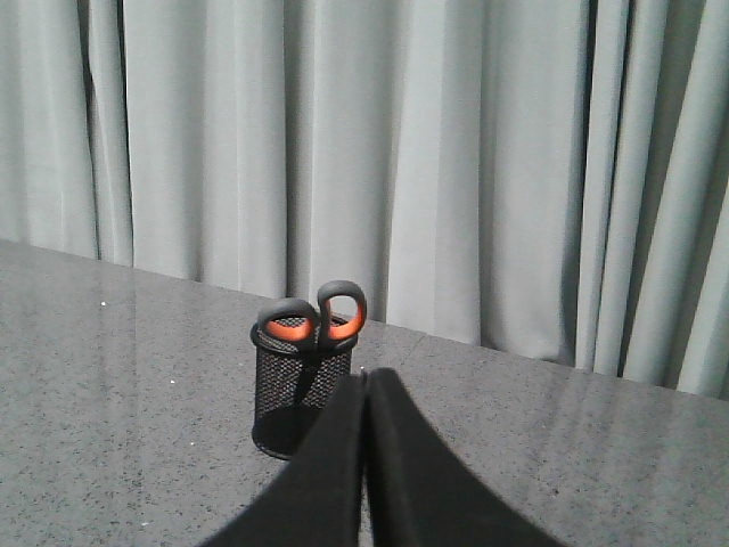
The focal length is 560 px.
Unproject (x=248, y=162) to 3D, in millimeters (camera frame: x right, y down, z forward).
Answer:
(-163, -135, 760)

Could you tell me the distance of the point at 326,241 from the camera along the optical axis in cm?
76.0

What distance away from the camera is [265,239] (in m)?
0.791

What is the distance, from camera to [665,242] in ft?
2.124

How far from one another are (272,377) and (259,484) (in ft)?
0.265

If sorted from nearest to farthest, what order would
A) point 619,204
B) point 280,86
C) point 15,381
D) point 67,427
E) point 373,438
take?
1. point 373,438
2. point 67,427
3. point 15,381
4. point 619,204
5. point 280,86

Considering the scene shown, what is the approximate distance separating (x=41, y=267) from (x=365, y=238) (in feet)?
1.687

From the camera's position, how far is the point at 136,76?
0.801 metres

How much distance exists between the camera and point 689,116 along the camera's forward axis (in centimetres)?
61.1

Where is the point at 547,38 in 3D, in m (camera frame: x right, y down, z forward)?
(0.205, -0.256, 0.645)

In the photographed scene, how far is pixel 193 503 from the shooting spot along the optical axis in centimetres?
39.8

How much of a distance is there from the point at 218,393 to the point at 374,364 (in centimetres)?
17.7

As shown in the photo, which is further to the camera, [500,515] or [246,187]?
[246,187]

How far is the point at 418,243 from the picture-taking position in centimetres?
71.5

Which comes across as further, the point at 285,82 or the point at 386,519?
the point at 285,82

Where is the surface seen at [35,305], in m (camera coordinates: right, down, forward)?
(-0.426, 0.057, 0.719)

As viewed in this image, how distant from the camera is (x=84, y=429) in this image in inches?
18.61

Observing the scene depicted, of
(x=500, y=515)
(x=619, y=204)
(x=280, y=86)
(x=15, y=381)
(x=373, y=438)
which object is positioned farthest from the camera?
(x=280, y=86)

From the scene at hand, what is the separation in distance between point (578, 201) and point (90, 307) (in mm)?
630

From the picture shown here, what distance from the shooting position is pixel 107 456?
1.448ft

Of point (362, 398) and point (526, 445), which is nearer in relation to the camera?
point (362, 398)

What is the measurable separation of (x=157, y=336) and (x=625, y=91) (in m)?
0.600

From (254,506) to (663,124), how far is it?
2.235 ft
